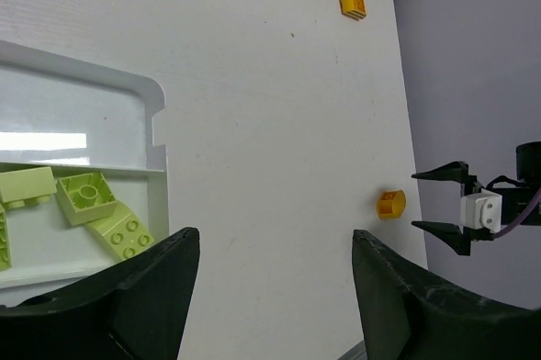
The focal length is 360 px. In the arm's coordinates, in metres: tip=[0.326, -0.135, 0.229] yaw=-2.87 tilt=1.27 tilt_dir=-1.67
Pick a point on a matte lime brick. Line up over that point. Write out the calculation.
Matte lime brick: pixel (31, 185)
Going straight down, the gripper lands at: (80, 253)
Error right in the picture ≈ -0.046 m
Error up in the picture ≈ 0.042 m
Picture right, in the arm's axes = (cos(yaw), sin(yaw)) = (cos(-2.87), sin(-2.87)) = (-0.963, -0.268)
Picture up, in the arm's axes = (-sin(yaw), cos(yaw)) = (0.268, -0.963)
Move = error right × picture right + error up × picture up = -0.046 × (-0.963, -0.268) + 0.042 × (0.268, -0.963) = (0.056, -0.028) m
Goal = tip + move = (0.326, -0.135) + (0.056, -0.028) = (0.382, -0.163) m
Distance to move = √(0.056² + (-0.028)²) = 0.063 m
Lined up before the move (within 0.02 m)? 0.063 ≥ 0.02, so no
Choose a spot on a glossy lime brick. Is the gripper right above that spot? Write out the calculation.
Glossy lime brick: pixel (86, 199)
Going straight down, the gripper lands at: (80, 253)
Error right in the picture ≈ -0.009 m
Error up in the picture ≈ 0.039 m
Picture right, in the arm's axes = (cos(yaw), sin(yaw)) = (cos(-2.87), sin(-2.87)) = (-0.963, -0.268)
Picture up, in the arm's axes = (-sin(yaw), cos(yaw)) = (0.268, -0.963)
Move = error right × picture right + error up × picture up = -0.009 × (-0.963, -0.268) + 0.039 × (0.268, -0.963) = (0.019, -0.035) m
Goal = tip + move = (0.326, -0.135) + (0.019, -0.035) = (0.345, -0.170) m
Distance to move = √(0.019² + (-0.035)²) = 0.040 m
Lined up (within 0.02 m)? 0.040 ≥ 0.02, so no
